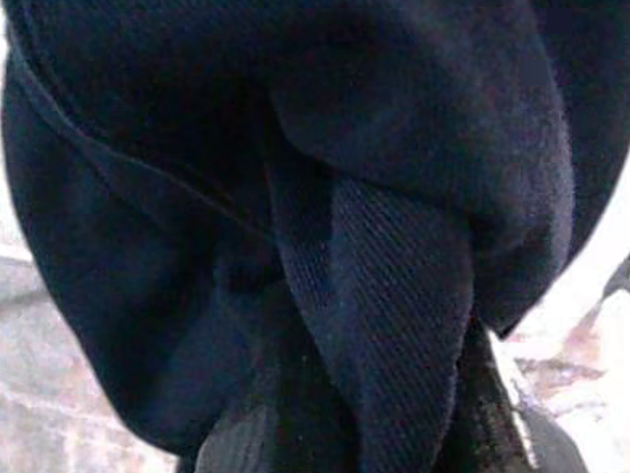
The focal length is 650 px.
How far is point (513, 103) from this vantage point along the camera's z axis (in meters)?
0.061

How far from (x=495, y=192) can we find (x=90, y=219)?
0.069 meters

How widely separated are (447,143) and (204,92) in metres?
0.023

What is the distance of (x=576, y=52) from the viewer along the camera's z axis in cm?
8.0

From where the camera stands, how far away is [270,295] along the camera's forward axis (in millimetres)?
89

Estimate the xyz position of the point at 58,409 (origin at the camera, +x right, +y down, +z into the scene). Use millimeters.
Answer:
(-355, 238, 887)

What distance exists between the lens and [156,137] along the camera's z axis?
0.067 meters

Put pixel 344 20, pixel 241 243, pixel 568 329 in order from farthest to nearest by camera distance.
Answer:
1. pixel 568 329
2. pixel 241 243
3. pixel 344 20

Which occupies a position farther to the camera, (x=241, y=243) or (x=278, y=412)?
(x=241, y=243)

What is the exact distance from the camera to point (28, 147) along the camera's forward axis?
0.333 ft

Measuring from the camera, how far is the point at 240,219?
0.081 m

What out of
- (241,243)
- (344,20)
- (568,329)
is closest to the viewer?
(344,20)

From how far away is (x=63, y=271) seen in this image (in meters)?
0.110

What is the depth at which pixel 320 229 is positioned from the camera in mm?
63

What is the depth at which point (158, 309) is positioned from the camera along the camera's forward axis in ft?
0.363

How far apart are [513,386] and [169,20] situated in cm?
4.6

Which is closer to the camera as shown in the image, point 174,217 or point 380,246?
point 380,246

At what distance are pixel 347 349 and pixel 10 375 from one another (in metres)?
0.985

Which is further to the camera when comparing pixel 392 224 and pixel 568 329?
pixel 568 329

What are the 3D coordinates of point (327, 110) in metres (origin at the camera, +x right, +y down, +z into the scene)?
(0.001, -0.011, 0.059)

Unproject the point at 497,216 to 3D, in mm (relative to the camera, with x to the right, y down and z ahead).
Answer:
(17, -2, 61)
